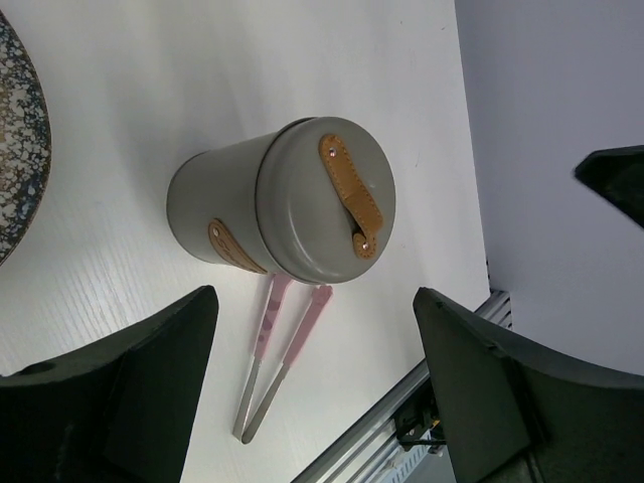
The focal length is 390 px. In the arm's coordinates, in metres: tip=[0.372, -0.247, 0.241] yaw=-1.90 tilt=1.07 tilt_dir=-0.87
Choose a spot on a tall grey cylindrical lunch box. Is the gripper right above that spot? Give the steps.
Tall grey cylindrical lunch box: at (296, 201)
Spot straight below the gripper: (128, 264)
Gap right in the image ≈ 0.040 m
Gap up in the image ≈ 0.042 m
Image right, in the arm's axes = (cos(yaw), sin(yaw)) = (cos(-1.90), sin(-1.90)) = (-0.323, -0.946)
Image up, in the arm's axes = (-sin(yaw), cos(yaw)) = (0.946, -0.323)
Move = gap right * image right + gap up * image up = 0.040 * (-0.323, -0.946) + 0.042 * (0.946, -0.323) = (0.027, -0.051) m
Target = tip + move = (0.372, -0.247) + (0.027, -0.051) = (0.399, -0.298) m
Distance to move = sqrt(0.027^2 + (-0.051)^2) = 0.058 m
Lined up (within 0.02 m)? 0.058 >= 0.02, so no
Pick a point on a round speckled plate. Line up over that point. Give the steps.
Round speckled plate: at (25, 135)
Spot straight below the gripper: (128, 264)
Gap right in the image ≈ -0.068 m
Gap up in the image ≈ 0.089 m
Image right, in the arm's axes = (cos(yaw), sin(yaw)) = (cos(-1.90), sin(-1.90)) = (-0.323, -0.946)
Image up, in the arm's axes = (-sin(yaw), cos(yaw)) = (0.946, -0.323)
Move = gap right * image right + gap up * image up = -0.068 * (-0.323, -0.946) + 0.089 * (0.946, -0.323) = (0.106, 0.036) m
Target = tip + move = (0.372, -0.247) + (0.106, 0.036) = (0.478, -0.211) m
Distance to move = sqrt(0.106^2 + 0.036^2) = 0.112 m
Already lined up (within 0.02 m)? 0.112 >= 0.02, so no
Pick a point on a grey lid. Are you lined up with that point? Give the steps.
Grey lid: at (307, 228)
Spot straight below the gripper: (128, 264)
Gap right in the image ≈ 0.049 m
Gap up in the image ≈ 0.027 m
Image right, in the arm's axes = (cos(yaw), sin(yaw)) = (cos(-1.90), sin(-1.90)) = (-0.323, -0.946)
Image up, in the arm's axes = (-sin(yaw), cos(yaw)) = (0.946, -0.323)
Move = gap right * image right + gap up * image up = 0.049 * (-0.323, -0.946) + 0.027 * (0.946, -0.323) = (0.010, -0.055) m
Target = tip + move = (0.372, -0.247) + (0.010, -0.055) = (0.382, -0.302) m
Distance to move = sqrt(0.010^2 + (-0.055)^2) = 0.056 m
Lined up (within 0.02 m)? 0.056 >= 0.02, so no
